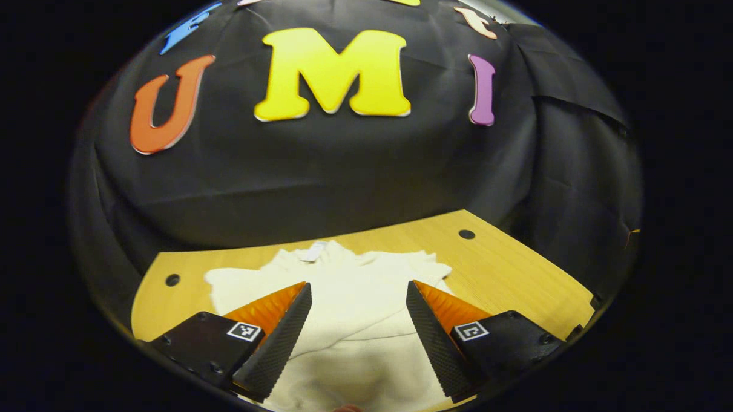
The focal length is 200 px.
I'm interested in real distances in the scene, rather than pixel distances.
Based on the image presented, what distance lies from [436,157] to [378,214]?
0.233 m

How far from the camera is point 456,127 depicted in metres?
0.456

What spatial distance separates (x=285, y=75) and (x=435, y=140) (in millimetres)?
397

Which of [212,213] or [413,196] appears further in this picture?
[413,196]

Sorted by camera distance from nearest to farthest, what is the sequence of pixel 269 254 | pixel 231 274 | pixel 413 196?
pixel 231 274, pixel 269 254, pixel 413 196

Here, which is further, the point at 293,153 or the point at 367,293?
the point at 293,153

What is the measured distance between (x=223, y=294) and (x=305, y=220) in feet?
0.935

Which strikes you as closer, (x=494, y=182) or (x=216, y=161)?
(x=216, y=161)

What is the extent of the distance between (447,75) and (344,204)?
0.487 metres

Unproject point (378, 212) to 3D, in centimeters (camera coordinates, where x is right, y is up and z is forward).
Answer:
(3.0, -1.8, 50.0)

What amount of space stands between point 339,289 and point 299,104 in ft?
1.319

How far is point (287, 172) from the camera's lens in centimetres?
38.7

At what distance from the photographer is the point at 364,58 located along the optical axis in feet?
1.014

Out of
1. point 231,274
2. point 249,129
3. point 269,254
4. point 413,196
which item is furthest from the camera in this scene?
point 413,196

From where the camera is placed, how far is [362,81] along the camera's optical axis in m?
0.335

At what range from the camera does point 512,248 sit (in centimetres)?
39.3

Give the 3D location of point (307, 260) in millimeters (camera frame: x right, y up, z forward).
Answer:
(-126, -131, 383)

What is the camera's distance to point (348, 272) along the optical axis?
1.092 ft

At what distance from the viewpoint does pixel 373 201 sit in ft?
1.576

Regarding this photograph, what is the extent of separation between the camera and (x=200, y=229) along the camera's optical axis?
36.6cm

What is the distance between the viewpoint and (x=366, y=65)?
0.318 meters

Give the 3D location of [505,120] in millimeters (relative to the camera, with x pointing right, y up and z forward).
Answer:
(506, 350, 502)

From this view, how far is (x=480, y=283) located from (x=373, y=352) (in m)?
0.249
